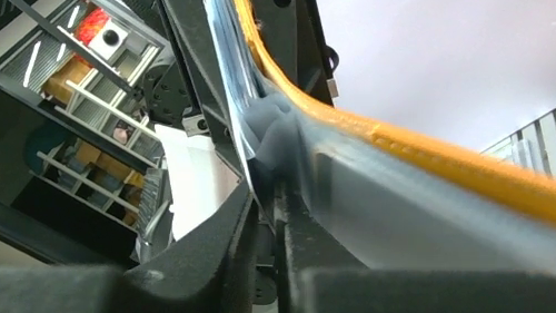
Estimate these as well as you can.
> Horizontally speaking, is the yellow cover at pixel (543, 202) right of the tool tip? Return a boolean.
true
